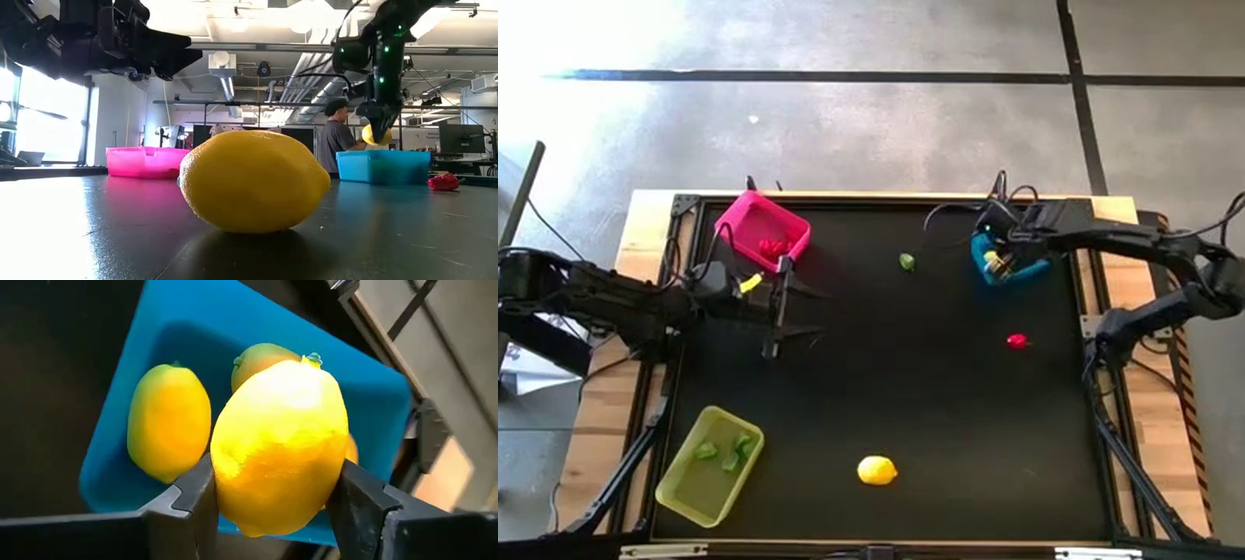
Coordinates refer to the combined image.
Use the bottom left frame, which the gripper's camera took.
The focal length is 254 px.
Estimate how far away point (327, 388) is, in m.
0.084
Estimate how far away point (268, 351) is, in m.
0.159
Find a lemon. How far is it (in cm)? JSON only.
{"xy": [280, 447], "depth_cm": 7.8}
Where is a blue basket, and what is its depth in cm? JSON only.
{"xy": [122, 428], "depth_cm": 13.1}
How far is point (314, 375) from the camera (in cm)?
8.6
